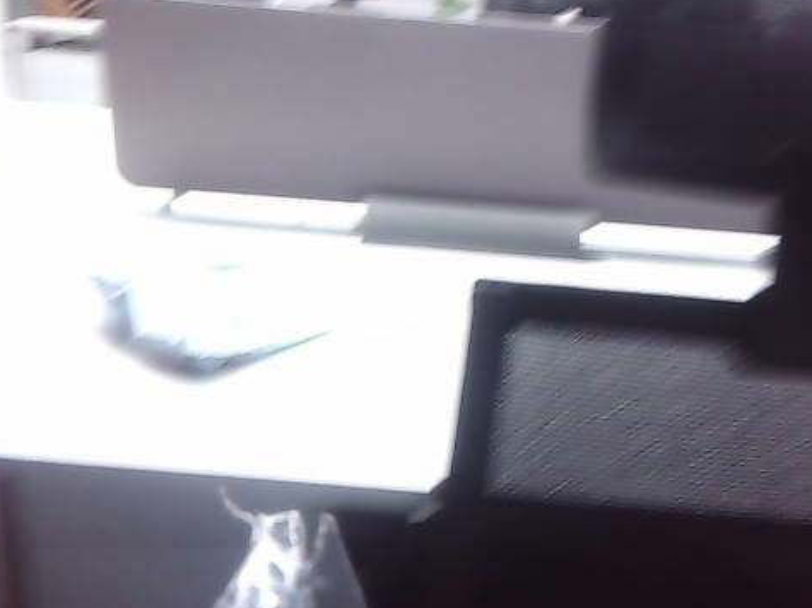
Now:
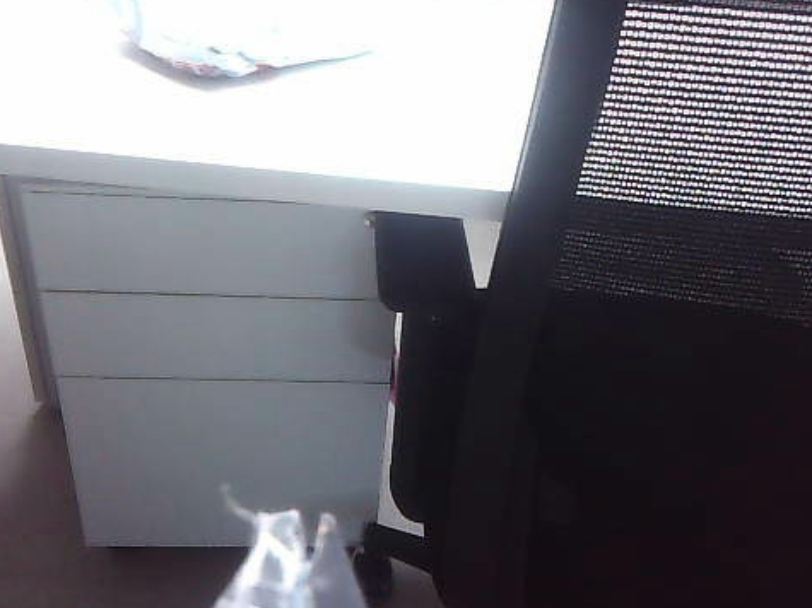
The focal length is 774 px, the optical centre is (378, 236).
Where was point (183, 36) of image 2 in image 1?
[167, 335]
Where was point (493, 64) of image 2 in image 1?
[430, 340]
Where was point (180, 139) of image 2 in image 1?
[163, 443]
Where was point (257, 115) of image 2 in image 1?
[228, 411]
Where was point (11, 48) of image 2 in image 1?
[17, 341]
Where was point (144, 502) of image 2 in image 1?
out of view
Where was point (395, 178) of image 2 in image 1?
[342, 481]
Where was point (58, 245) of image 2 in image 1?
[41, 499]
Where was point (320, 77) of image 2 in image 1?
[282, 363]
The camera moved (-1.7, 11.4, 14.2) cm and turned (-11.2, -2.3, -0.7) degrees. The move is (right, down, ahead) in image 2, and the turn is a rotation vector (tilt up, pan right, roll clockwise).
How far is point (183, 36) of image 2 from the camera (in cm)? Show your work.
In image 1: (167, 335)
Lens distortion: small
Without the rotation = (167, 335) rotated by (11.2, 2.3, 0.7) degrees = (201, 180)
Shift in y = 180 − 36 = 144 px
Pixels from centre = 180 − 236 = -56 px
Depth = (focal length × move down − pixels from centre × move ahead) ÷ shift = (774 × 11.4 − (-56) × 14.2) ÷ 144 = (8823.6 − (-795.2)) ÷ 144 = 9618.8 ÷ 144 = 66.8 cm
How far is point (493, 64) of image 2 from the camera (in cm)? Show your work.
In image 1: (430, 340)
Lens distortion: small
Without the rotation = (430, 340) rotated by (11.2, 2.3, 0.7) degrees = (461, 189)
Shift in y = 189 − 64 = 125 px
Pixels from centre = 189 − 236 = -47 px
Depth = (focal length × move down − pixels from centre × move ahead) ÷ shift = (774 × 11.4 − (-47) × 14.2) ÷ 125 = (8823.6 − (-667.4)) ÷ 125 = 9491 ÷ 125 = 75.9 cm
